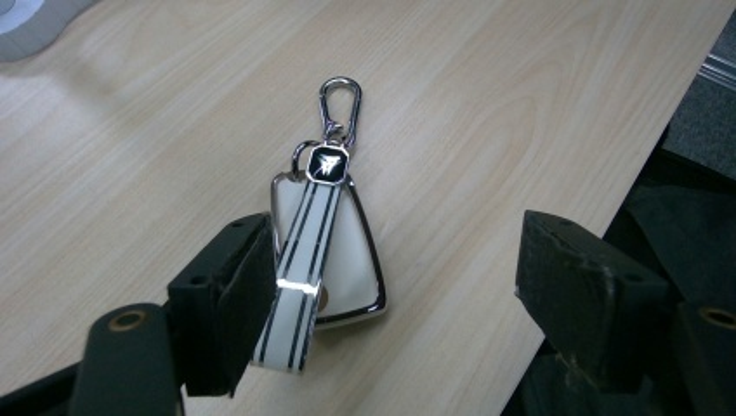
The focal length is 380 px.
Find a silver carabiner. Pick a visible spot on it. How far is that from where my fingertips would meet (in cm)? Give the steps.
Where the fingertips would meet: pixel (402, 229), depth ≈ 11.2 cm
Silver carabiner: pixel (335, 82), depth ≈ 19.4 cm
Forward = object depth − fingertip depth = 19.4 − 11.2 = 8.2 cm
Right of the fingertips ≈ -2.6 cm
Down from the fingertips ≈ -7.2 cm
Distance = √(forward² + right² + down²) = √(8.2² + (-2.6)² + (-7.2)²) = 11.2 cm
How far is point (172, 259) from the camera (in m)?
0.16
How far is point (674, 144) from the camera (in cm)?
76.4
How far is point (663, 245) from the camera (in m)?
0.25
